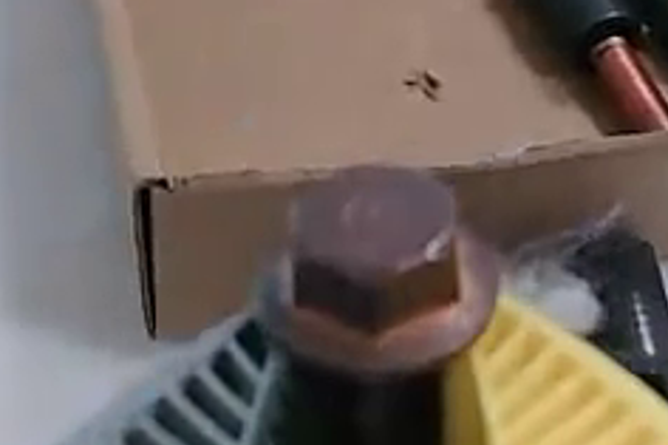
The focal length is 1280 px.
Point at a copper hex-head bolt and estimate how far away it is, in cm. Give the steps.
Position in the image: (380, 290)
Endpoints: (289, 239), (491, 312)
Size in the image = √((491 − 289)² + (312 − 239)²) = 215 px
Physical size ≈ 2.0 cm
Distance = focal length × physical size ÷ size in the image = 1280 × 2.0 ÷ 215 = 11.9 cm
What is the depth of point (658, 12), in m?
0.333
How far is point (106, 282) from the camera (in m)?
0.269
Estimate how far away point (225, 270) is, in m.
0.252
